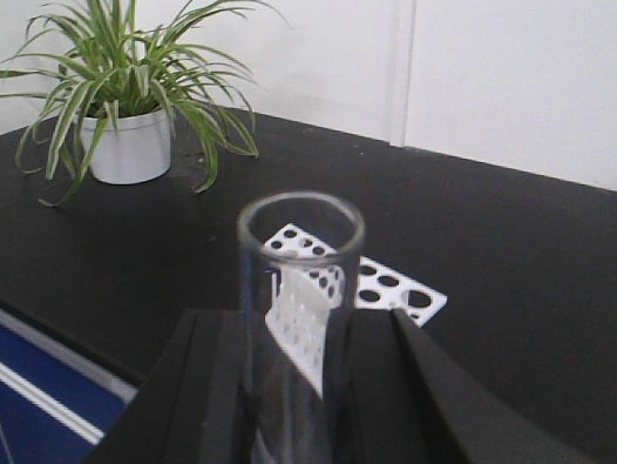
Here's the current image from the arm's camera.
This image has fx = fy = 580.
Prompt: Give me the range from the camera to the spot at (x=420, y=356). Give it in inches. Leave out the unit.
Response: 3.8

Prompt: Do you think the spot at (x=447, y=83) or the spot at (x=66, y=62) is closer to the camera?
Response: spot at (x=66, y=62)

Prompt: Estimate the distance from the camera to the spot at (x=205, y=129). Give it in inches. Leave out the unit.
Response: 39.1

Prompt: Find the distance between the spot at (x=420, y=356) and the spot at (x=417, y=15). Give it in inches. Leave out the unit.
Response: 40.7

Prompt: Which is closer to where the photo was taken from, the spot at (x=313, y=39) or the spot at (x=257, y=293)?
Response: spot at (x=257, y=293)

